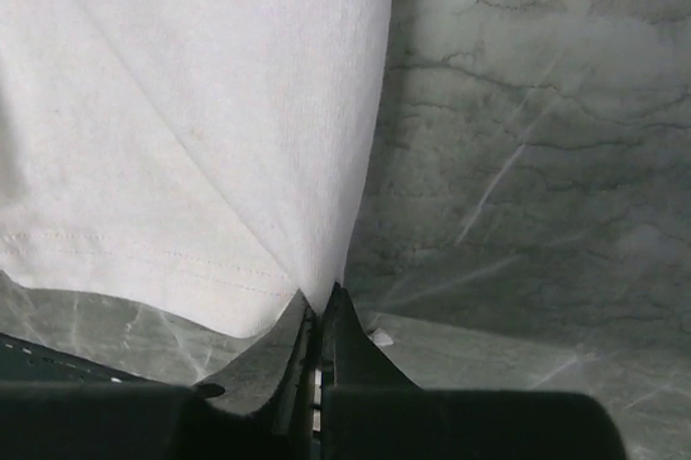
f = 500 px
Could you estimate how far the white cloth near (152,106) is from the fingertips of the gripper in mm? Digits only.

71

